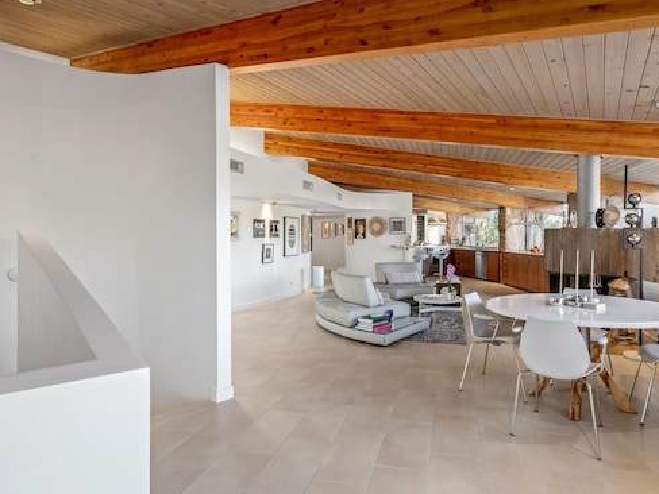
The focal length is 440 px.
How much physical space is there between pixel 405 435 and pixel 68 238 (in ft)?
10.2

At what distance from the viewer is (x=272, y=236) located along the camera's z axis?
9.61 meters

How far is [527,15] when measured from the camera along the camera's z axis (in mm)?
2411

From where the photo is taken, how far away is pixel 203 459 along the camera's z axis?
9.12ft

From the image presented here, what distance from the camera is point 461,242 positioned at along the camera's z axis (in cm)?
1556

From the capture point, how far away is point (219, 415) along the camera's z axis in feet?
11.4

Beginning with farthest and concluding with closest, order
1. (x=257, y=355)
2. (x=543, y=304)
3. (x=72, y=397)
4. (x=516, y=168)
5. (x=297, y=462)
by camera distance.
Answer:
(x=516, y=168) → (x=257, y=355) → (x=543, y=304) → (x=297, y=462) → (x=72, y=397)

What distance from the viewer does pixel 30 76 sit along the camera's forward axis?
3646 millimetres

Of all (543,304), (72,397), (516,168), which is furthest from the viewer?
(516,168)

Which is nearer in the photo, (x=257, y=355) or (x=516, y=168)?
(x=257, y=355)

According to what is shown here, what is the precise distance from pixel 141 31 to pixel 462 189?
887cm

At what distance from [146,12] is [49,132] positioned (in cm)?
124

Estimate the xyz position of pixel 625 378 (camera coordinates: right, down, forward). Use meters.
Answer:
(2.89, 1.28, 4.06)

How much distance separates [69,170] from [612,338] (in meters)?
6.26

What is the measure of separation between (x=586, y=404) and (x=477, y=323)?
1.10m

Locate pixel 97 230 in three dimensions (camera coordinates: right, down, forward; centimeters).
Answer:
(-195, -14, 392)

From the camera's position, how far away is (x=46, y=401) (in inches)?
43.8

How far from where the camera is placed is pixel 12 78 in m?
3.57

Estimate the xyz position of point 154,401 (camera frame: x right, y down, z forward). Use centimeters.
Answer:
(-151, 135, 399)

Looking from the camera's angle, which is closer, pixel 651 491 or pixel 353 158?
pixel 651 491

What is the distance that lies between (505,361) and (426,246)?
9439 millimetres

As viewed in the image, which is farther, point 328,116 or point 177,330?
point 328,116

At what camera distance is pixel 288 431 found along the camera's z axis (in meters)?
3.13
